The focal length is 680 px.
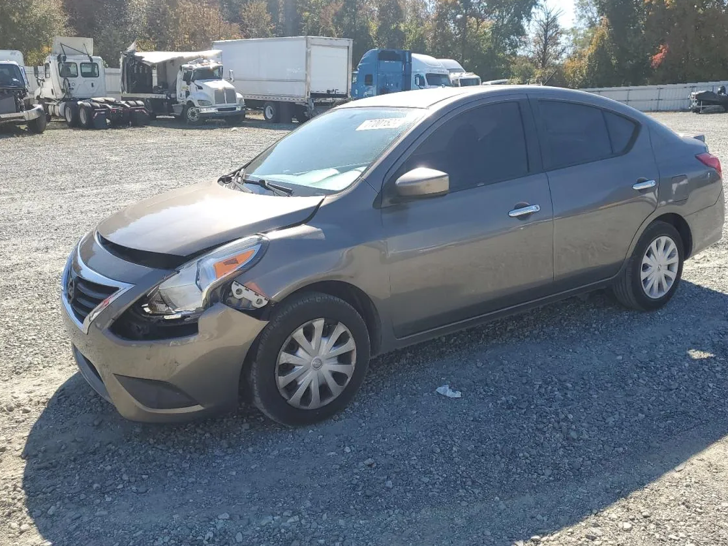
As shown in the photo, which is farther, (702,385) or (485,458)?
(702,385)

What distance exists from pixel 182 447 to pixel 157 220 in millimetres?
1274

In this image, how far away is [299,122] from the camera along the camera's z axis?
31.0m

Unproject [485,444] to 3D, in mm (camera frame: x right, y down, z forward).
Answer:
(626, 886, 3535)

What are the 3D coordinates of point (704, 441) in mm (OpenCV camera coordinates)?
(1768, 874, 3528)

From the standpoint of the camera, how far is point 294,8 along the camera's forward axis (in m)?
75.5

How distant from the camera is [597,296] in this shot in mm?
5644

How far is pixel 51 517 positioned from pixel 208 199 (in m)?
1.95

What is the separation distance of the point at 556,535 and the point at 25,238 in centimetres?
720

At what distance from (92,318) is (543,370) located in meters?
2.68

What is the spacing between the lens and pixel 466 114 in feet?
14.3

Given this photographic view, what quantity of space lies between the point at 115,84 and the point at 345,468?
3419 centimetres

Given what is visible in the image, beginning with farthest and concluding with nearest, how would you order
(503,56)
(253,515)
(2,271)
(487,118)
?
(503,56) > (2,271) > (487,118) > (253,515)

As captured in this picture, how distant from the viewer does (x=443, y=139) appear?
4.22m

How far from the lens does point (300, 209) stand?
376 cm

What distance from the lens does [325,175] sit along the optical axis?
13.7 ft

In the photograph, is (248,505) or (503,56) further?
(503,56)

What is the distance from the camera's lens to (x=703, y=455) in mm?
3401

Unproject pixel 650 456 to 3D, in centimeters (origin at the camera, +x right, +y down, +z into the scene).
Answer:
(143, 92, 341)

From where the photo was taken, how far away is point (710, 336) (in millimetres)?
4820

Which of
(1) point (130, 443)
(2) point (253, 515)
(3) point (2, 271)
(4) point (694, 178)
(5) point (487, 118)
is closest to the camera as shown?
(2) point (253, 515)

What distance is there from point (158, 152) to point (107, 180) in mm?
5312
